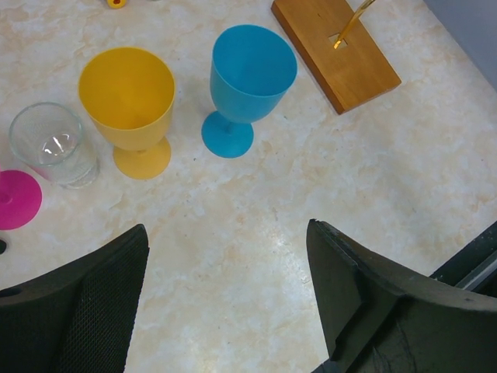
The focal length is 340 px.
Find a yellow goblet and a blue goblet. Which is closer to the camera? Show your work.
Yellow goblet: at (126, 79), depth: about 33.4 cm
Blue goblet: at (254, 61), depth: about 37.6 cm
Compare the depths: 33.4 < 37.6
Closer: yellow goblet
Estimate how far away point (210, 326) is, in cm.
40.8
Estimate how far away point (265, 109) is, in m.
0.341
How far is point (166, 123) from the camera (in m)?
0.327
